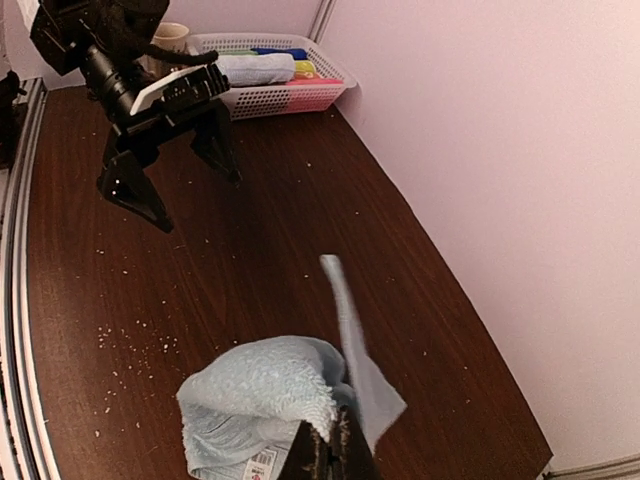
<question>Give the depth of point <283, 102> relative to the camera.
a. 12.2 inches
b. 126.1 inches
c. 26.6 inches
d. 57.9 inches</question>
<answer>c.</answer>
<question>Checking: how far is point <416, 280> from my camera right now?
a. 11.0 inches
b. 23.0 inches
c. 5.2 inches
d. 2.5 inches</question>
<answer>b.</answer>
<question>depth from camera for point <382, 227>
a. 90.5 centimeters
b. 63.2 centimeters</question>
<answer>b.</answer>
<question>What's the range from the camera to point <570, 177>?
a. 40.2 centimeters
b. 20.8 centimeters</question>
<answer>a.</answer>
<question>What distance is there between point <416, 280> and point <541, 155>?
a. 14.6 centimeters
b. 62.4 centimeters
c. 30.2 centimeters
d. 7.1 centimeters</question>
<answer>c.</answer>
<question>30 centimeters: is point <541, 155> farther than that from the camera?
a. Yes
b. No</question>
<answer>a.</answer>
